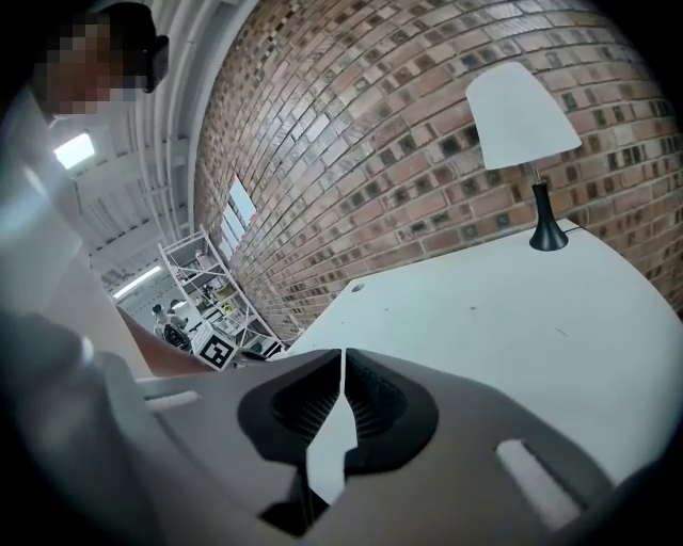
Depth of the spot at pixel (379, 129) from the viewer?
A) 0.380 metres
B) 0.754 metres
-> A
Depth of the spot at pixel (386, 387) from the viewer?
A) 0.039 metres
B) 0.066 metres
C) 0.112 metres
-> B
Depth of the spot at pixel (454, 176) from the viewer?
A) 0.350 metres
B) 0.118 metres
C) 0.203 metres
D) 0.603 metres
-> A
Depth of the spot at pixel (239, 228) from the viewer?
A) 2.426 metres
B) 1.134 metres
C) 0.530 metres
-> B
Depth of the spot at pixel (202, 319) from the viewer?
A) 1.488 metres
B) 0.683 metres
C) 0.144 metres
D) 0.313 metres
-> A
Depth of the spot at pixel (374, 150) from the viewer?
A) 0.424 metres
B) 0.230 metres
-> A
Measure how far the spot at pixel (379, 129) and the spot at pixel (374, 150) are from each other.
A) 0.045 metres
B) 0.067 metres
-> B
